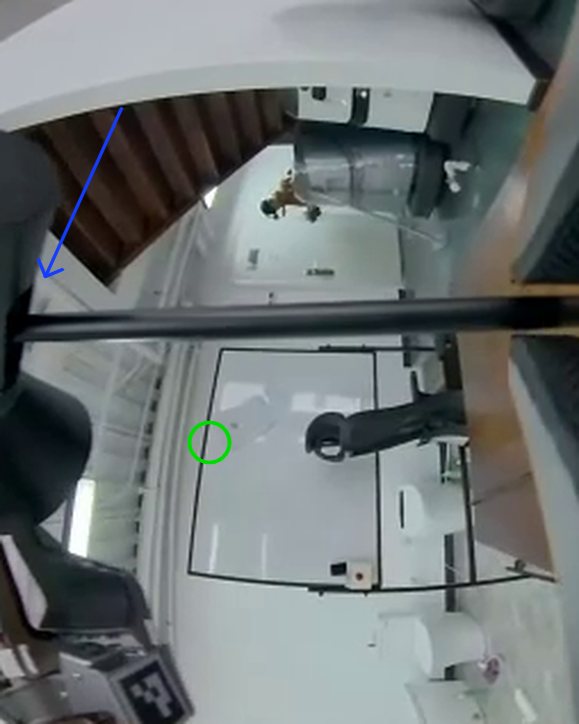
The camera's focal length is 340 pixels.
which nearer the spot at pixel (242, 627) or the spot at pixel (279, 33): the spot at pixel (279, 33)
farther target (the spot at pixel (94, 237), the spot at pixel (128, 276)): the spot at pixel (128, 276)
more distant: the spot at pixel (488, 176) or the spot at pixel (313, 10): the spot at pixel (488, 176)
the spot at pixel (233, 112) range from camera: 2.39 meters
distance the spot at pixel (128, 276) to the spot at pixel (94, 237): 0.45 meters
